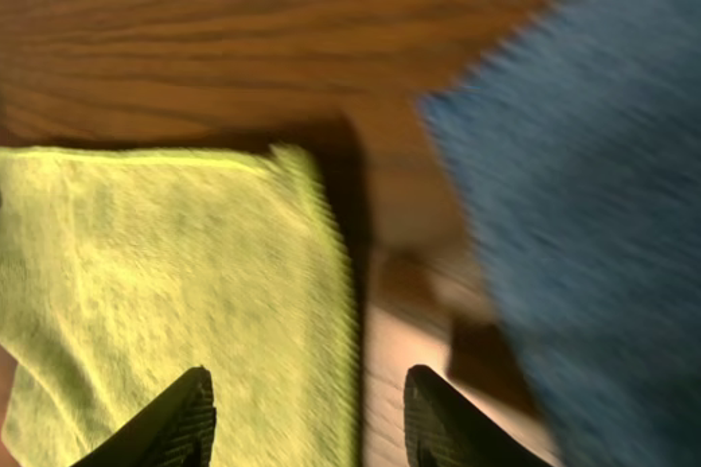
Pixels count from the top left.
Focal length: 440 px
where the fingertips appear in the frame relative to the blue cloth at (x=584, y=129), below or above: Below.
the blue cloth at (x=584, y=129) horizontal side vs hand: Right.
